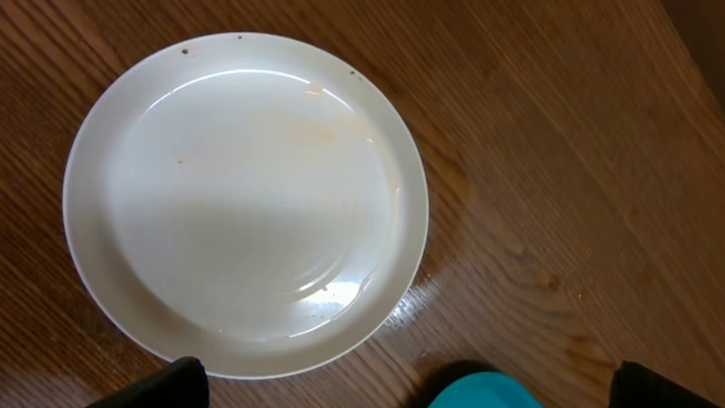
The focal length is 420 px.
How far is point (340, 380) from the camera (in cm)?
26.9
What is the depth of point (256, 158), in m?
0.245
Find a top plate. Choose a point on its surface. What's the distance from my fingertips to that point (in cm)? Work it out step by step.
Where the fingertips would meet: pixel (405, 381), depth: about 9.5 cm
Top plate: pixel (245, 200), depth: about 24.4 cm
Forward = object depth - fingertip depth = 24.4 - 9.5 = 14.9 cm
Right of the fingertips: about -9.5 cm
Down from the fingertips: about -5.3 cm
Straight-line distance = sqrt(forward^2 + right^2 + down^2) = sqrt(14.9^2 + (-9.5)^2 + (-5.3)^2) = 18.4 cm
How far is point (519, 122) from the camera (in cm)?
32.0
